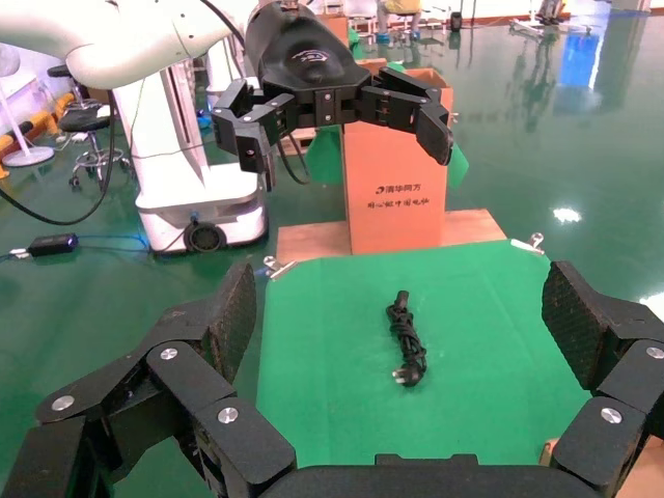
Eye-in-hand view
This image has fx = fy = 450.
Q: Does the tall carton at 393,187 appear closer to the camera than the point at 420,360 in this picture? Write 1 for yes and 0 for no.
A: 0
